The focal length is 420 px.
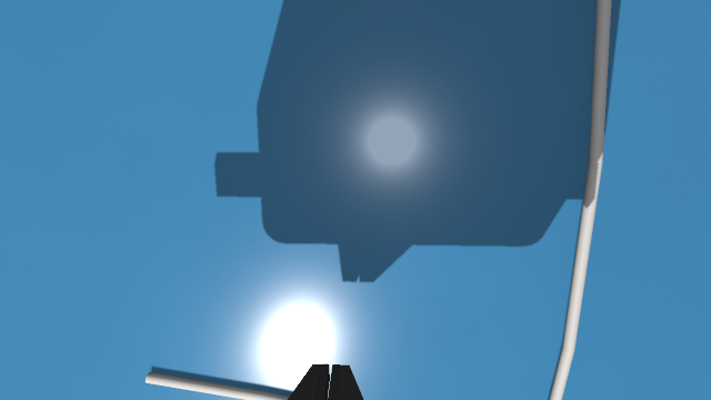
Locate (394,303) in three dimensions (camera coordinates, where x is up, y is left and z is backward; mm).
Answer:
(-33, -12, -134)

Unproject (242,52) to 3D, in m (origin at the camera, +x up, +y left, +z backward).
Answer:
(0.042, 0.032, -0.121)

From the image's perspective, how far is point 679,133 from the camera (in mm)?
120

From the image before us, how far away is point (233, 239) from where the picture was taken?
13.2 cm

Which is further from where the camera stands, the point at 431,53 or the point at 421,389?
the point at 421,389

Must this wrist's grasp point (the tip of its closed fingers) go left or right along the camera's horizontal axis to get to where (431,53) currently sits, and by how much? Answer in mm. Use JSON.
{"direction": "right", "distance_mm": 28}

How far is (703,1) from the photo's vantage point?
0.370 ft

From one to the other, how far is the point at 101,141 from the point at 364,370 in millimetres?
109

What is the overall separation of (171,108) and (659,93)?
0.139 metres

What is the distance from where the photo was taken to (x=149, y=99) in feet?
0.409

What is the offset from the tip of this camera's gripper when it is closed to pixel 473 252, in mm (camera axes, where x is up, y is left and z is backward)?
(29, -42, -19)

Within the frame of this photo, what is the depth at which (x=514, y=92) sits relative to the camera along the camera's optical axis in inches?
4.71

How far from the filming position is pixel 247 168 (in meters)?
0.127

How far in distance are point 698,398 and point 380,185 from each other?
12.3 centimetres

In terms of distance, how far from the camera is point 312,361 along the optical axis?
0.457 feet

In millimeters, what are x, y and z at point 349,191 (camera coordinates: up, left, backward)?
(3, 2, -127)

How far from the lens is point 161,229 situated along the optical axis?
0.435ft

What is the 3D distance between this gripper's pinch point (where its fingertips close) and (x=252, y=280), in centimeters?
4.1

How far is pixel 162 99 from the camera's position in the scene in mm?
124

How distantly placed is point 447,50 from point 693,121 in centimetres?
7.2

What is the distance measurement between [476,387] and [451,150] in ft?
0.256

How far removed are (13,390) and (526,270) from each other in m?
0.177
